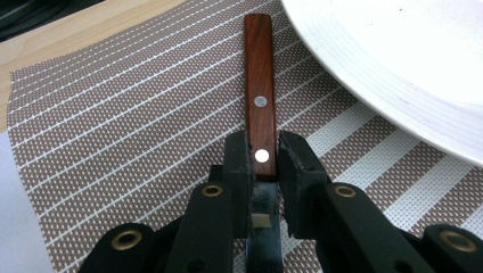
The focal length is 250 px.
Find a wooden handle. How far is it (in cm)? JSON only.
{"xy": [259, 48], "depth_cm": 11.6}
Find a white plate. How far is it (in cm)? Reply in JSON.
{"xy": [398, 48], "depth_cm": 13.3}
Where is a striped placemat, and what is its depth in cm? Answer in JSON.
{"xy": [127, 109], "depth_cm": 12.4}
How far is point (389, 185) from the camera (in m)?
0.11
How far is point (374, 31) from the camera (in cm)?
13.8
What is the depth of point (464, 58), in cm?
13.1
